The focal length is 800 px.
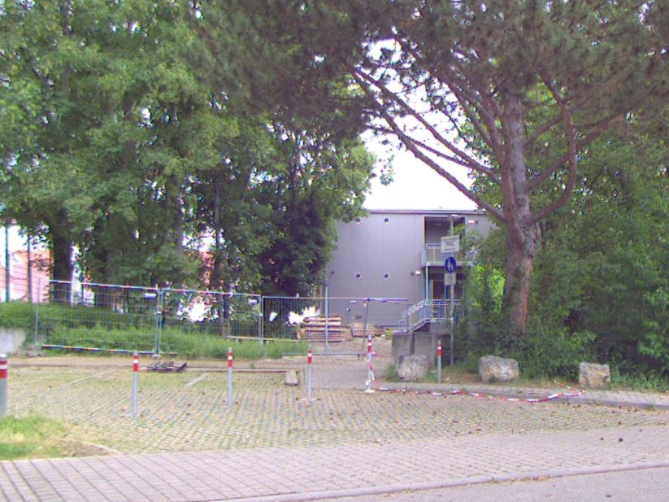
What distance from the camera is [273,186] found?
42306mm

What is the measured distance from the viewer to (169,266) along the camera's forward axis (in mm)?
25702

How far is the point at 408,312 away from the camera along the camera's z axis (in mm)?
49690

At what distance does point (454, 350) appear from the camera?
67.7ft

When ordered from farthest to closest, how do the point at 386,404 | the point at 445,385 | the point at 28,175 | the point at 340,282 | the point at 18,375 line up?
the point at 340,282, the point at 28,175, the point at 18,375, the point at 445,385, the point at 386,404

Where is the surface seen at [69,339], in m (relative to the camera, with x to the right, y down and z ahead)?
(-7.80, 2.55, 23.88)

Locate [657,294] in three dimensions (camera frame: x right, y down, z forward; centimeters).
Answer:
(684, 89, 1664)

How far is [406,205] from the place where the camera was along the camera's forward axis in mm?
50154

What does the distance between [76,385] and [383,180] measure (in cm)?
2440

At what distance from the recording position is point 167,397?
43.7 ft

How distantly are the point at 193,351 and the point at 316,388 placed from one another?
32.3ft

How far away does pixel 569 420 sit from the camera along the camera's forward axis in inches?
470

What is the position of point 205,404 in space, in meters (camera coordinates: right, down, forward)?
(-2.03, 2.34, 12.58)

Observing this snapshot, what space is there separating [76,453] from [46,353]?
1485cm

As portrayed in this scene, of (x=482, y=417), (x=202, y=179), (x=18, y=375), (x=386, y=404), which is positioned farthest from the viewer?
(x=202, y=179)

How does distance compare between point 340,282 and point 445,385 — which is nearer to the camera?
point 445,385

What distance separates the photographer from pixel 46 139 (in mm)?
27149

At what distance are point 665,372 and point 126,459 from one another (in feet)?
43.9

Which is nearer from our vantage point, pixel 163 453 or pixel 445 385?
pixel 163 453

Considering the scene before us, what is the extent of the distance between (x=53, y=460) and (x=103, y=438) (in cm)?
157

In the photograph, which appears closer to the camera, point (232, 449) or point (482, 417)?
point (232, 449)

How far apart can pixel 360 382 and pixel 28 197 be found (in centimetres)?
1270

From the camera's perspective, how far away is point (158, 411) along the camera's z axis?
465 inches
